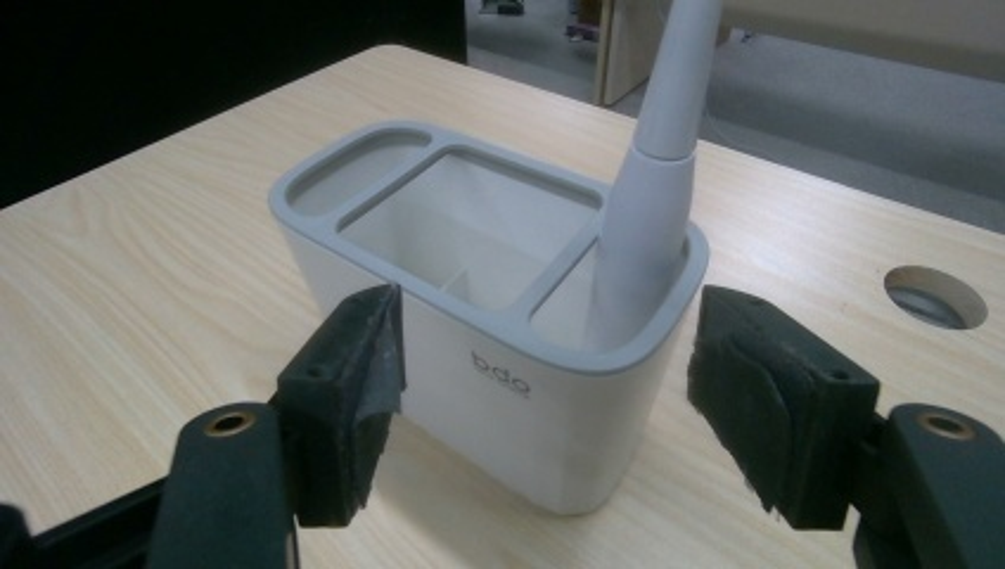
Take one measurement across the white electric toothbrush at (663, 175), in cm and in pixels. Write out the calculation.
Physical size: about 1.8 cm
Opposite edges: (623, 166), (690, 182)
Size in the image = sqrt((690 - 623)^2 + (182 - 166)^2) = 69 px
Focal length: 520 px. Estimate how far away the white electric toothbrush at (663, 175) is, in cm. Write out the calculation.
Depth = focal length * physical size / size in the image = 520 * 1.8 / 69 = 13.6 cm
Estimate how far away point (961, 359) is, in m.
0.264
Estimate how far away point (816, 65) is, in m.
1.837
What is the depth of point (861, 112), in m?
1.603
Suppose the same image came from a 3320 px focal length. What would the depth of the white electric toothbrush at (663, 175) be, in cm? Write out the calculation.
Depth = focal length * physical size / size in the image = 3320 * 1.8 / 69 = 86.6 cm
